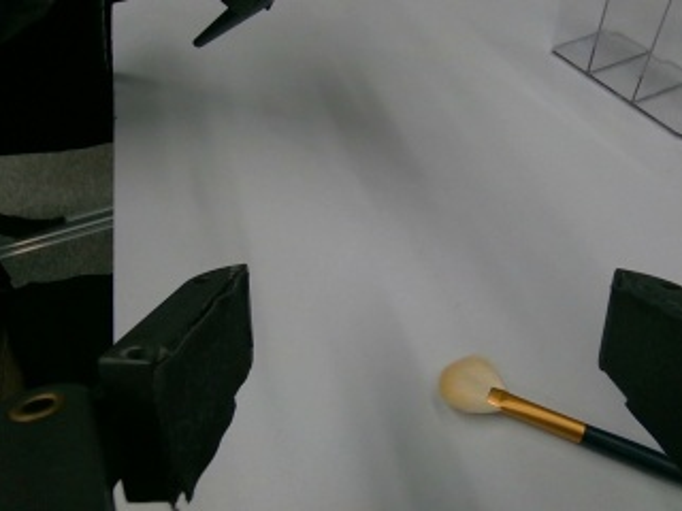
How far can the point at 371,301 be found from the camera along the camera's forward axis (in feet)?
0.710

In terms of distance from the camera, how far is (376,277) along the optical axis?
225 mm

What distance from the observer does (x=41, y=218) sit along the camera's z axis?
114.4 cm

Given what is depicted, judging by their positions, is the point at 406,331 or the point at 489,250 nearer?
the point at 406,331

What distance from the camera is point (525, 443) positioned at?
166 millimetres

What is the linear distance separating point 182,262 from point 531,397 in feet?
0.597

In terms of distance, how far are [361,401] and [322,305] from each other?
0.168 feet

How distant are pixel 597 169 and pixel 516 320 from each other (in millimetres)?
113

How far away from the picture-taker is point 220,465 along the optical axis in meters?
0.181

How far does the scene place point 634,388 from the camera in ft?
0.271

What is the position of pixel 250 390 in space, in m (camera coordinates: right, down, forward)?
(-0.038, 0.057, 0.199)

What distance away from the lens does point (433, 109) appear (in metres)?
0.305

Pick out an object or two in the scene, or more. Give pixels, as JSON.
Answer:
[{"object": "clear organizer", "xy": [655, 64]}]

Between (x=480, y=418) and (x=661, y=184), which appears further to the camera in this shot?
(x=661, y=184)

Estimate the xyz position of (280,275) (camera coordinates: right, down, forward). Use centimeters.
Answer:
(-3.0, 1.0, 23.5)

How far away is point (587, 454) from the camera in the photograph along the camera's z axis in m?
0.160

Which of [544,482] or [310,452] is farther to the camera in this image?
[310,452]
